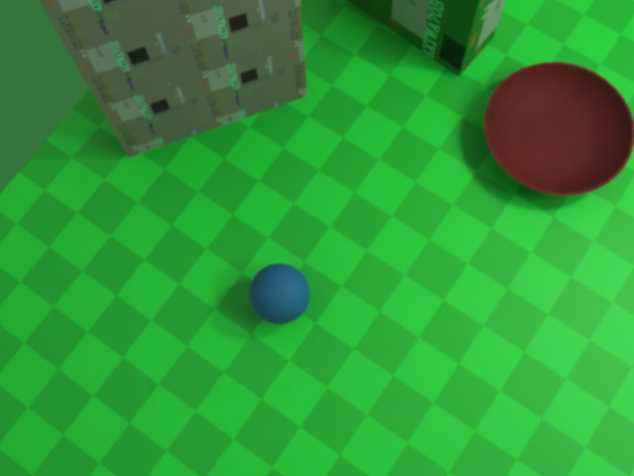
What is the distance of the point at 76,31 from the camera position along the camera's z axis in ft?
2.101

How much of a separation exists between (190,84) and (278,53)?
0.087m

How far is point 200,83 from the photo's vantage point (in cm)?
77.1

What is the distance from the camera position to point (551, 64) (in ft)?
2.747

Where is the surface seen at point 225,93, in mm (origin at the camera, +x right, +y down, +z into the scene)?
(-89, -140, 804)

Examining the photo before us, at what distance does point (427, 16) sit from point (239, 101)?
0.204 meters

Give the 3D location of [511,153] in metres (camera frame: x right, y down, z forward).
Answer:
(0.194, -0.084, 0.835)

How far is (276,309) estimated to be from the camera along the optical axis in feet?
2.446

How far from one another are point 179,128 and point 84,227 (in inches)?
5.41

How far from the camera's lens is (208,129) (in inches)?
33.70

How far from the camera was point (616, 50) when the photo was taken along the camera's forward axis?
0.878 metres

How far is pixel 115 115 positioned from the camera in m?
0.769

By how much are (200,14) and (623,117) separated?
42.6 cm

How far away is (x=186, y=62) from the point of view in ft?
2.403

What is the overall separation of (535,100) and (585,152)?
0.072 meters

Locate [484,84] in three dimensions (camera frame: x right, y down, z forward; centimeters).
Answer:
(17.3, -15.9, 86.8)

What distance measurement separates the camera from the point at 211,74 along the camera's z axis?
764 millimetres
